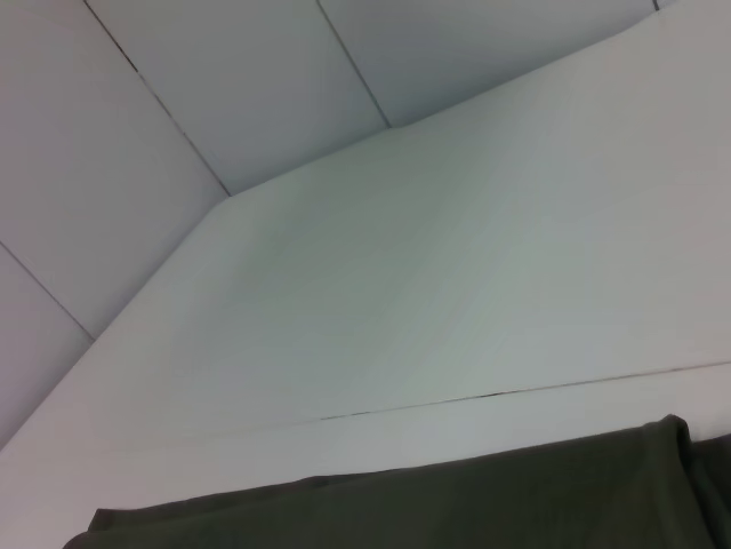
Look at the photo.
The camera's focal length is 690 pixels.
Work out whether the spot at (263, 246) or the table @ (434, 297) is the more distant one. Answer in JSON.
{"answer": "spot at (263, 246)"}
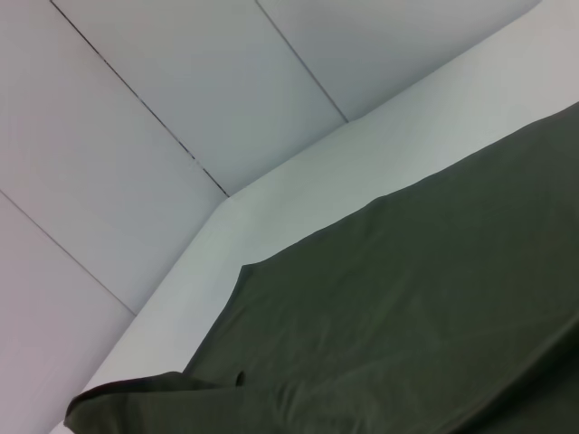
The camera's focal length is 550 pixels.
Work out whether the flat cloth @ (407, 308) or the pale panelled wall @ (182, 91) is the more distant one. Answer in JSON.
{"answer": "pale panelled wall"}
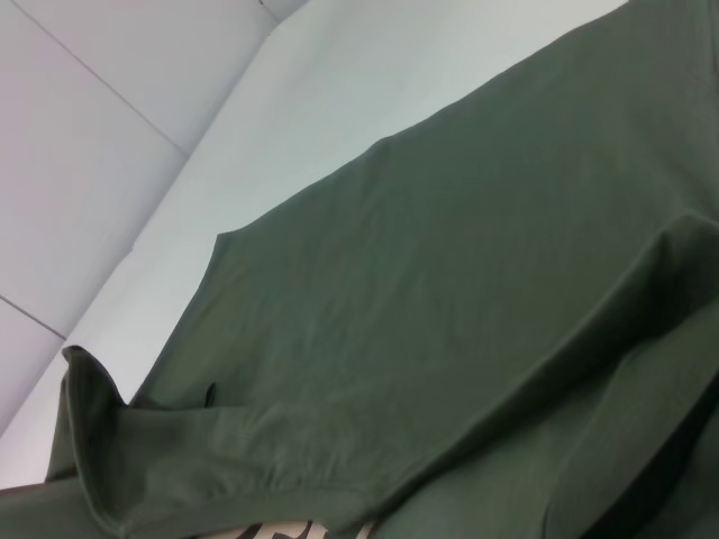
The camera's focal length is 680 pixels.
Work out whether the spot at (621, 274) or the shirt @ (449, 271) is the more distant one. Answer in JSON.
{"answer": "shirt @ (449, 271)"}
